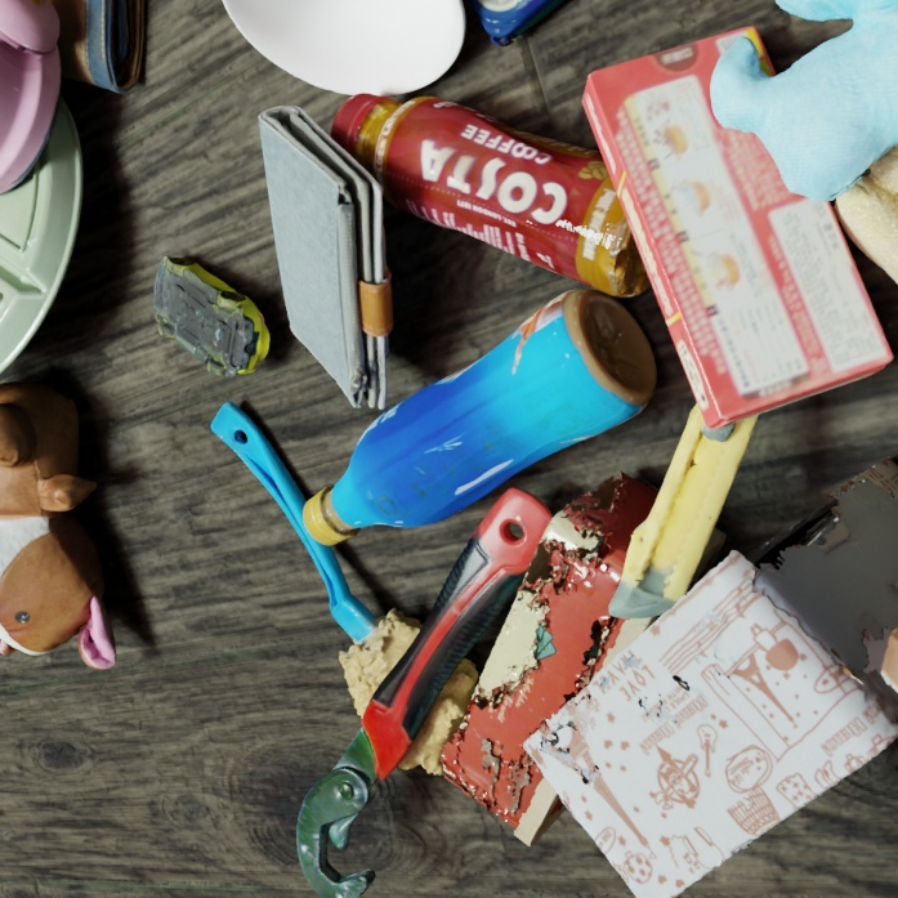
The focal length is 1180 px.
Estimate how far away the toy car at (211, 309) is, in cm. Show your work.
Edges: (156, 275), (264, 360)
Actual size ≈ 8.2 cm
Size in pixels = sqrt((264 - 156)^2 + (360 - 275)^2) = 137 px
Depth = focal length * actual size / size in pixels = 1180 * 8.2 / 137 = 70.6 cm
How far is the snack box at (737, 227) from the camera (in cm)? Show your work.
Edges: (669, 50), (803, 399)
Actual size ≈ 15.2 cm
Size in pixels = sqrt((803 - 669)^2 + (399 - 50)^2) = 374 px
Depth = focal length * actual size / size in pixels = 1180 * 15.2 / 374 = 48.0 cm
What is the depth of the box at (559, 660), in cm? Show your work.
Edges: (642, 480), (488, 811)
Actual size ≈ 17.6 cm
Size in pixels = sqrt((642 - 488)^2 + (811 - 480)^2) = 365 px
Depth = focal length * actual size / size in pixels = 1180 * 17.6 / 365 = 56.9 cm
